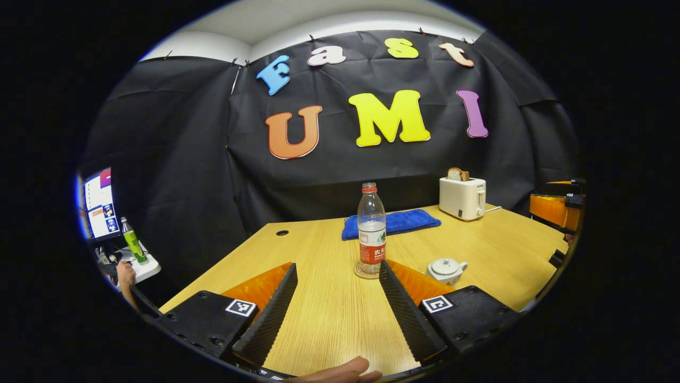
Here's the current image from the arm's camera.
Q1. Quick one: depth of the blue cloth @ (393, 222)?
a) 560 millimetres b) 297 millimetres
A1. a) 560 millimetres

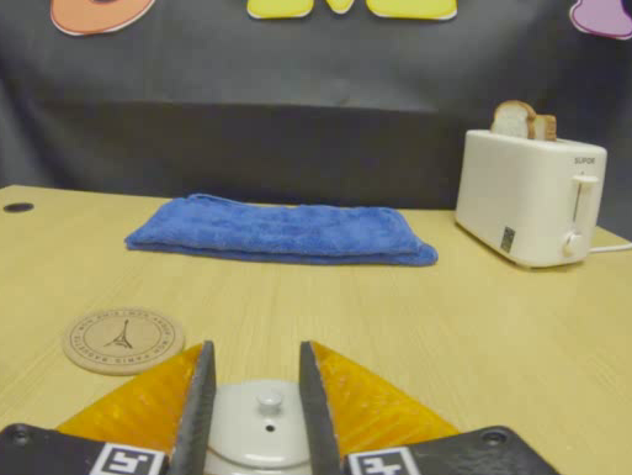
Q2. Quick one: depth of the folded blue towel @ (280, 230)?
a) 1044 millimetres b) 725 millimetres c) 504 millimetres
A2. c) 504 millimetres

